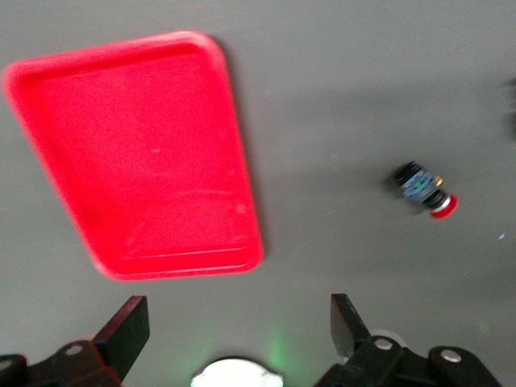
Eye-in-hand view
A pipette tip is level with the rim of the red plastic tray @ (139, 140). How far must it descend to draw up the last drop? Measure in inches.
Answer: approx. 1.1in
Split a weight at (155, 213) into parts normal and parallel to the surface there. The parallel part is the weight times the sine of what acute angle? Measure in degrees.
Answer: approx. 1°
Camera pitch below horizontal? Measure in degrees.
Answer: approx. 62°
